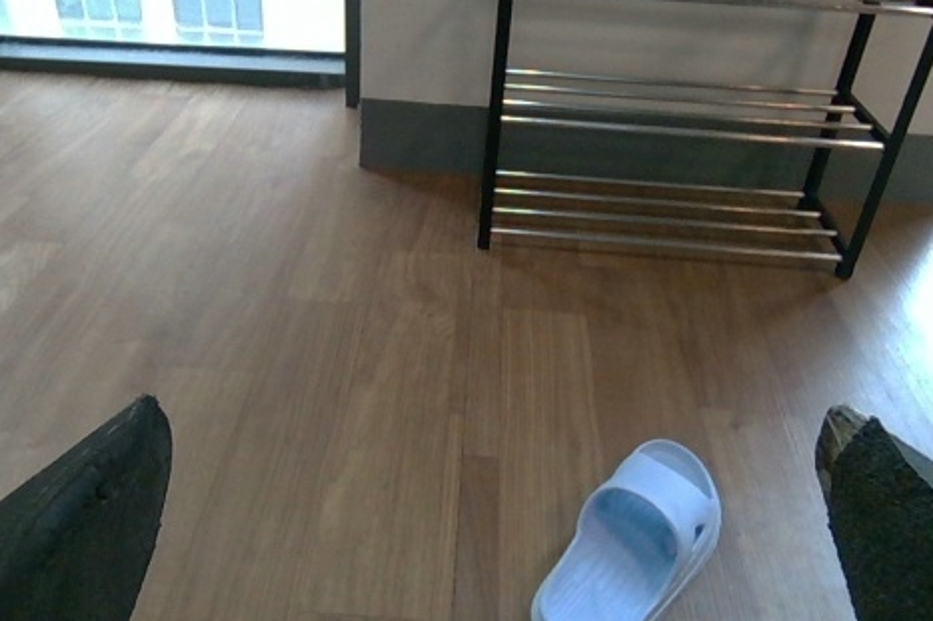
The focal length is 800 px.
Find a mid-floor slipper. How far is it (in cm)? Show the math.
Position in the image: (648, 526)
Opposite edges: (580, 521), (676, 596)
Apparent size = sqrt((676 - 580)**2 + (596 - 521)**2) = 122 px
Real size ~ 9.2 cm
Depth = focal length * real size / apparent size = 800 * 9.2 / 122 = 60.3 cm
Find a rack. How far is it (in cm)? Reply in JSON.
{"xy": [528, 206], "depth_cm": 119.0}
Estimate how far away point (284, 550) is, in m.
0.69
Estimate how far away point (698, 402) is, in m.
0.83
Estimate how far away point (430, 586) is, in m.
0.66
